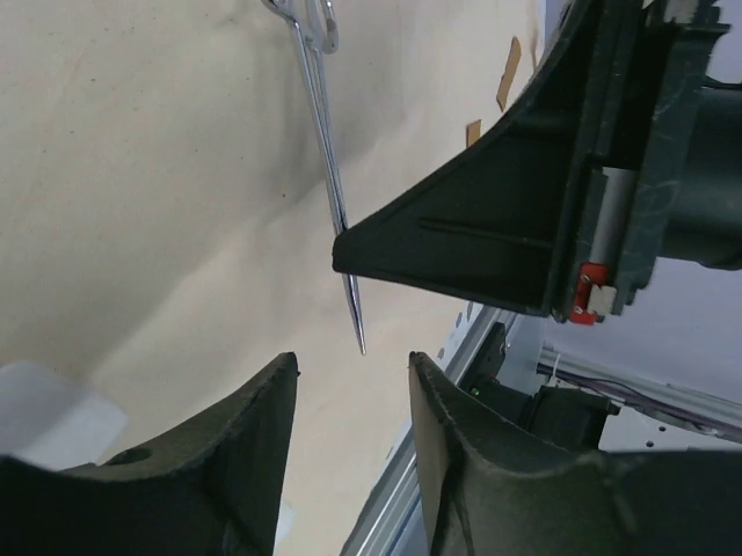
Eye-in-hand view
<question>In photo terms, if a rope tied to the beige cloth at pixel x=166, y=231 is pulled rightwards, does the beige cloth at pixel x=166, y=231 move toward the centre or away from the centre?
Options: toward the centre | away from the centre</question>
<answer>toward the centre</answer>
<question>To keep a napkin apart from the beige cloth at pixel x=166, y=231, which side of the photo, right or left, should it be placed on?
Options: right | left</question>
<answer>right</answer>
